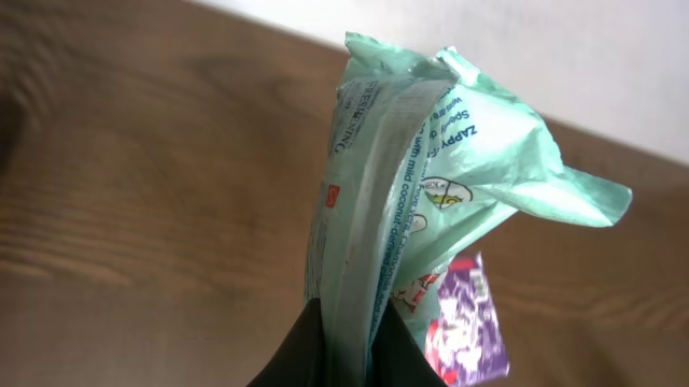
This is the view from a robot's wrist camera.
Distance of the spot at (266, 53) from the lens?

The camera is 45.8 centimeters from the spot at (266, 53).

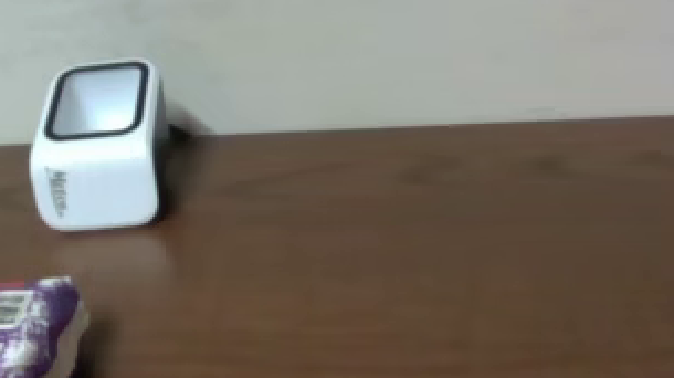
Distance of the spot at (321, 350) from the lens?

The camera is 37.2 centimeters from the spot at (321, 350).

